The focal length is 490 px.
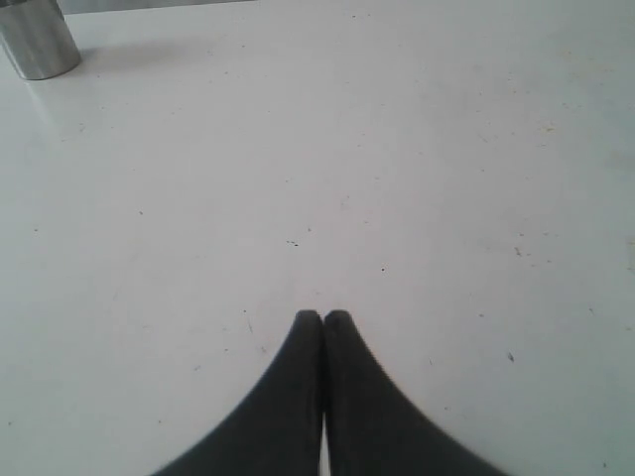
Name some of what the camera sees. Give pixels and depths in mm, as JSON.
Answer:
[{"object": "small steel cup", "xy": [39, 41], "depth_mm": 515}]

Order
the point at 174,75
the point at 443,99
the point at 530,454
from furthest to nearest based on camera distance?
the point at 174,75 → the point at 443,99 → the point at 530,454

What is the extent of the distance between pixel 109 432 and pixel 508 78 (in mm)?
438

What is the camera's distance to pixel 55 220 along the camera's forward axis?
35.5 cm

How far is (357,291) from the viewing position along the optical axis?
0.283m

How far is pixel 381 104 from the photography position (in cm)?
45.2

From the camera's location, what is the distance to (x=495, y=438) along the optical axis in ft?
0.703

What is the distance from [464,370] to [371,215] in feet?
0.412

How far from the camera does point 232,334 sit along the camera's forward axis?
26.6cm

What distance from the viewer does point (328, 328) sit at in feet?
0.351

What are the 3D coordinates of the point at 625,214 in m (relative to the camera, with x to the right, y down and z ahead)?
(0.200, -0.001, 0.318)

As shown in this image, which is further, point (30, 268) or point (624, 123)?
point (624, 123)

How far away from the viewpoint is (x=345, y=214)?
337mm

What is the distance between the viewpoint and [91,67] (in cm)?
56.7

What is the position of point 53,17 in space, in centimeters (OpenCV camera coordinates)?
(-27.5, -20.9, 51.7)

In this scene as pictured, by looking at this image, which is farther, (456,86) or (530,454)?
(456,86)

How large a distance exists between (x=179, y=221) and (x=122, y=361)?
11.2 cm

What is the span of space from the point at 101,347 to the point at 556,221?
11.17 inches
